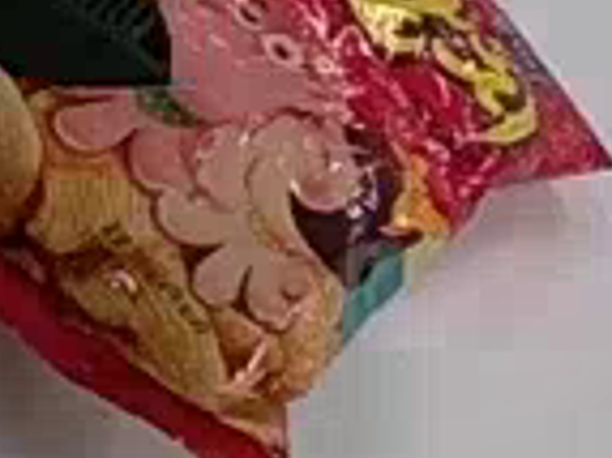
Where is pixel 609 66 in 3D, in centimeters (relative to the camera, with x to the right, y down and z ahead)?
(14.1, -7.7, 42.4)

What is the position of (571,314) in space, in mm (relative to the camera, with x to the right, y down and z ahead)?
(97, 31, 332)

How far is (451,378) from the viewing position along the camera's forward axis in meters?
0.295

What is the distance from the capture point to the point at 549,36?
1.357 ft

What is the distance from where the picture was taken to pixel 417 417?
28.1cm

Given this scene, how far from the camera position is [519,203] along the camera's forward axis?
0.353 m

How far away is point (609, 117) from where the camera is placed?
0.404 metres

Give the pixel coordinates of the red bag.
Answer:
(233, 169)

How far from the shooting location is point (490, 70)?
29.2 centimetres

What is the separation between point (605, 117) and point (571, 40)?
0.043 meters

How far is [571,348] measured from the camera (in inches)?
12.71

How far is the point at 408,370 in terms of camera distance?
0.290 m
